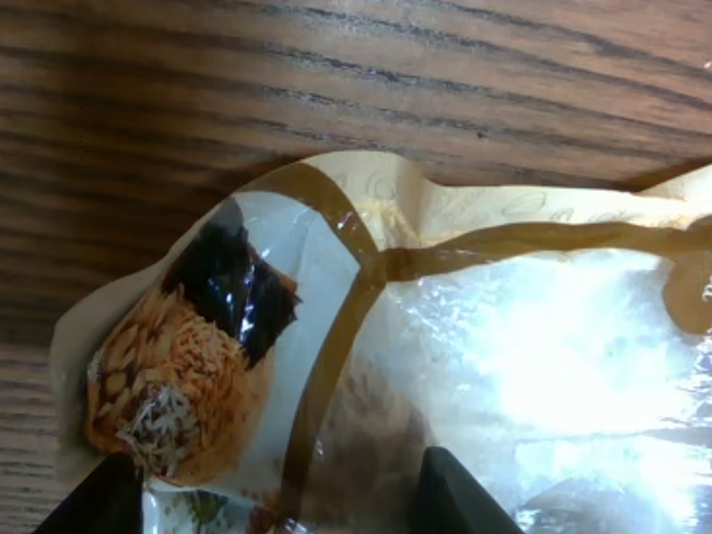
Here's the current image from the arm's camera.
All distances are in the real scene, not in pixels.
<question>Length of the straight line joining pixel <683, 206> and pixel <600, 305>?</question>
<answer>0.02m</answer>
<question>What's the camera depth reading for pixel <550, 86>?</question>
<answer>0.11m</answer>
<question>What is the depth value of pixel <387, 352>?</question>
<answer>0.11m</answer>
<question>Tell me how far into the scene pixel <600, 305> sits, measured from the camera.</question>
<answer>0.12m</answer>
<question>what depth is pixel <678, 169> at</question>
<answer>0.12m</answer>
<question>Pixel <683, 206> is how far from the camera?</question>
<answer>0.12m</answer>
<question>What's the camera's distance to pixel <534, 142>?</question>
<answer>0.11m</answer>
